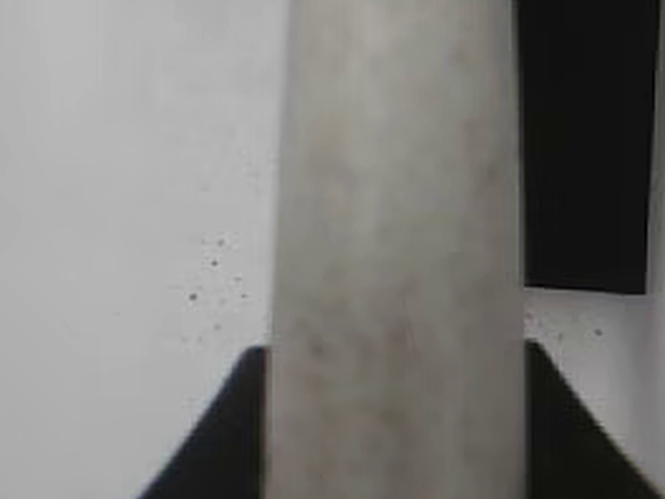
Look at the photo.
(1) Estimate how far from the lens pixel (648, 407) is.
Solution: 10.3 in or so.
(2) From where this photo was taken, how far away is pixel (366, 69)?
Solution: Its depth is about 3.3 in.
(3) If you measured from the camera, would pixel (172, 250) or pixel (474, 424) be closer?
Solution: Pixel (474, 424) is nearer.
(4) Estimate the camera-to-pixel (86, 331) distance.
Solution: It's 11.3 in away.
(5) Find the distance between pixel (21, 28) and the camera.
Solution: I'd say 11.4 in.
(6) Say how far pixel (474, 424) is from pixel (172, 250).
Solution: I get 8.1 in.
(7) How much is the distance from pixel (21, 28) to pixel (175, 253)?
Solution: About 2.5 in, straight-line.
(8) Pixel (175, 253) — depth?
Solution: It's roughly 11.1 in from the lens.
